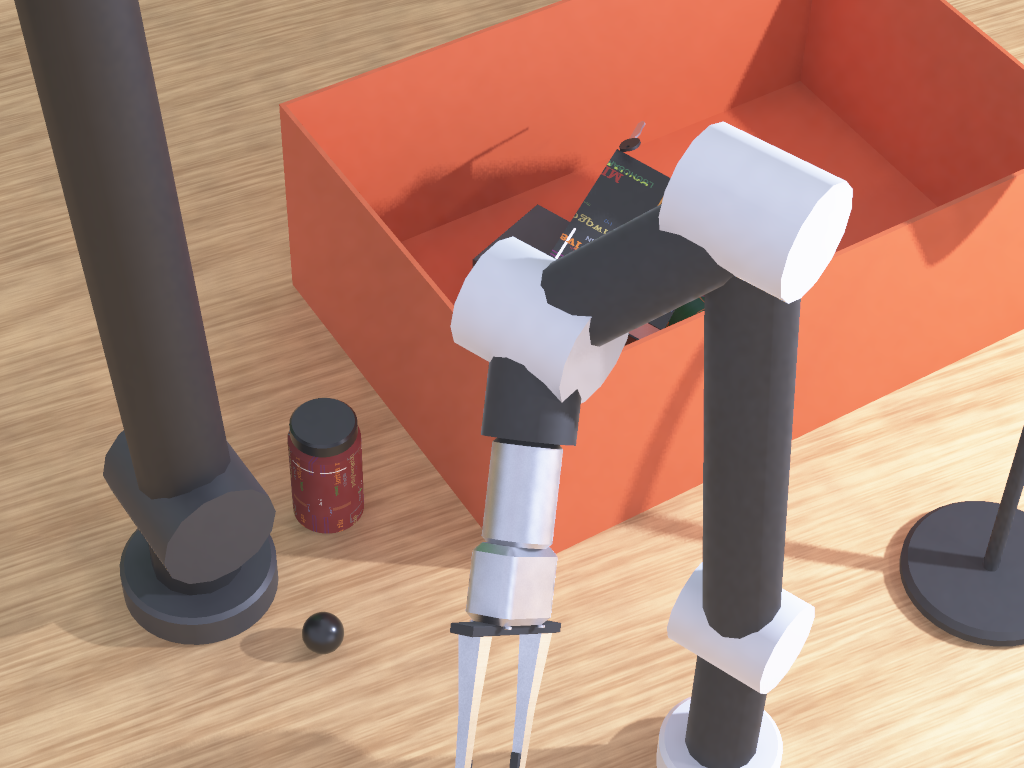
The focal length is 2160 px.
depth at the ball at (323, 633): 1.7 m
the key at (633, 139) to the ball at (323, 633) dist: 0.5 m
the point at (485, 209) distance from viewpoint: 2.1 m
proximity winner the point at (870, 697) vs the point at (622, 114): the point at (870, 697)
depth of the jar at (326, 465): 1.8 m
the key at (633, 139) depth: 2.0 m
